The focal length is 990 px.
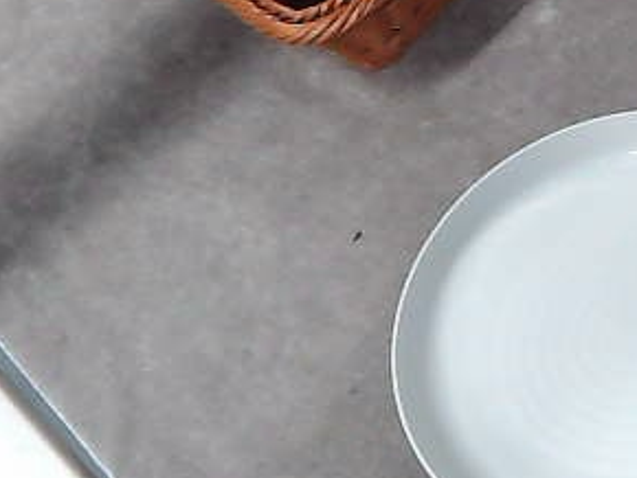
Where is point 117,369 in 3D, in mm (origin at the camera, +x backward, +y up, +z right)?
(-478, -62, -93)

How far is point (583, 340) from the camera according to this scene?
0.370 meters

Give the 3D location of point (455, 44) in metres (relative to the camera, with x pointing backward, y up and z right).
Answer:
(-0.485, 0.093, 0.066)

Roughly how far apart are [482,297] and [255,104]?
0.604 ft

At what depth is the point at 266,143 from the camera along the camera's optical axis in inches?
20.03

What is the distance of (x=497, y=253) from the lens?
408mm

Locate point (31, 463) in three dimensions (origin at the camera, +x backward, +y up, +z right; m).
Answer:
(-0.470, -0.104, -0.130)

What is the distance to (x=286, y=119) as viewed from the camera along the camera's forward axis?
511 mm

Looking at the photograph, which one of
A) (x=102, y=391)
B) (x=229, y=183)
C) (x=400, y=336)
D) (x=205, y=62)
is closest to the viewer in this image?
(x=400, y=336)

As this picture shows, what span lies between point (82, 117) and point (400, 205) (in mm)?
218

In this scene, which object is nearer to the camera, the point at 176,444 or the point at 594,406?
the point at 594,406

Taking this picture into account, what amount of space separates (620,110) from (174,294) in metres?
0.223

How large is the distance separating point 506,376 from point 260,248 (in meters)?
0.148

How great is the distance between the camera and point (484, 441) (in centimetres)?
36.7

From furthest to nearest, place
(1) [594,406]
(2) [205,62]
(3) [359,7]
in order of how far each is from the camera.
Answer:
(2) [205,62]
(3) [359,7]
(1) [594,406]

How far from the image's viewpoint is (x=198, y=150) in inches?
20.82

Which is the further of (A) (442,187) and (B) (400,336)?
(A) (442,187)

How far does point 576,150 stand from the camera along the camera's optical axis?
1.331 ft

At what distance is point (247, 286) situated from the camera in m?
0.468

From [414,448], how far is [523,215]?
0.367 feet

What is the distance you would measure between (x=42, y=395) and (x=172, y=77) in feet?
0.610

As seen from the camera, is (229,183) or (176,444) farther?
(229,183)

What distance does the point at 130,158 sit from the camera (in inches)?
21.61
